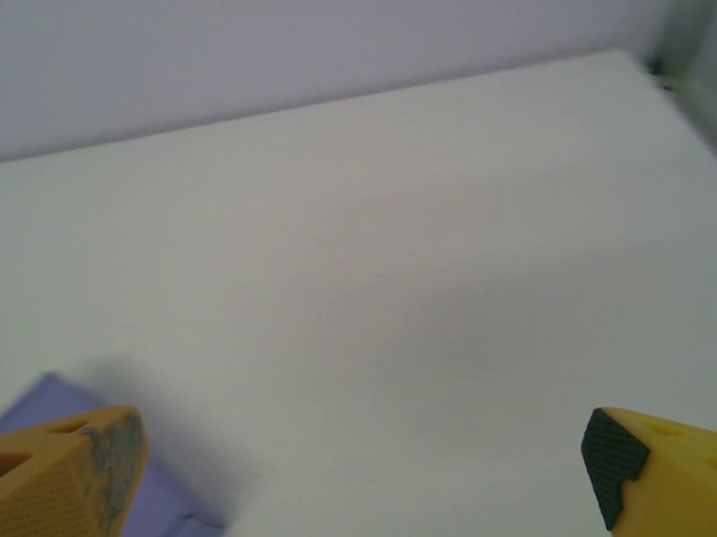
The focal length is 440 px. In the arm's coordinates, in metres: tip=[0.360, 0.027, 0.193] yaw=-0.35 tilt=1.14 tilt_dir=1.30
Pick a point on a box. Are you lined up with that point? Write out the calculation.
Box: at (45, 401)
Going straight down, the gripper lands: below the picture
Offset right in the picture ≈ -0.232 m
Offset up in the picture ≈ 0.079 m
Picture right, in the arm's axes = (cos(yaw), sin(yaw)) = (cos(-0.35), sin(-0.35)) = (0.939, -0.343)
Picture up, in the arm's axes = (-sin(yaw), cos(yaw)) = (0.343, 0.939)
Move = offset right × picture right + offset up × picture up = -0.232 × (0.939, -0.343) + 0.079 × (0.343, 0.939) = (-0.191, 0.154) m
Goal = tip + move = (0.360, 0.027) + (-0.191, 0.154) = (0.169, 0.181) m
Distance to move = √((-0.191)² + 0.154²) = 0.245 m
Lined up (within 0.02 m)? 0.245 ≥ 0.02, so no
